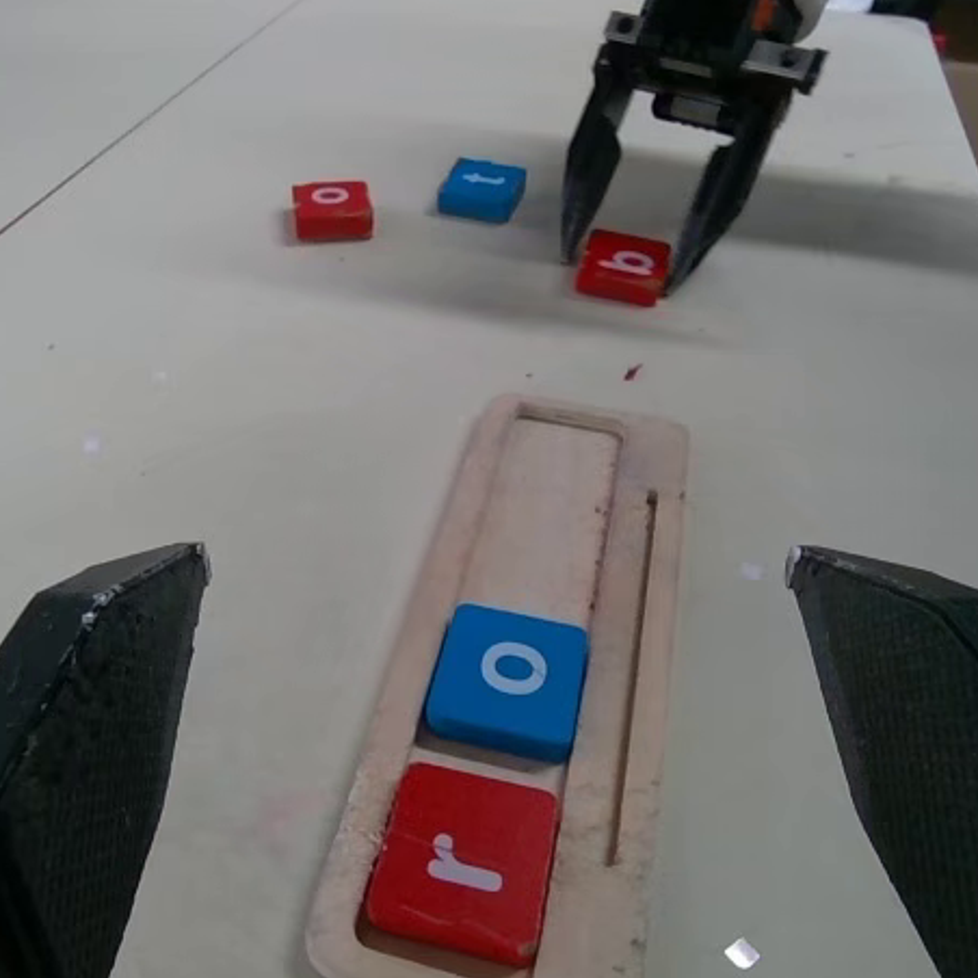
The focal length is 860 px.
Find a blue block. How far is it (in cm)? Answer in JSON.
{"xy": [511, 671], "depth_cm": 18.5}
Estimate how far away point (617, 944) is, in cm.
15.1
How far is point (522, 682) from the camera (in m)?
0.184
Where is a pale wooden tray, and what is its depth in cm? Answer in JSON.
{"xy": [563, 509], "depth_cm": 23.0}
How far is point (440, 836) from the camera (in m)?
0.159
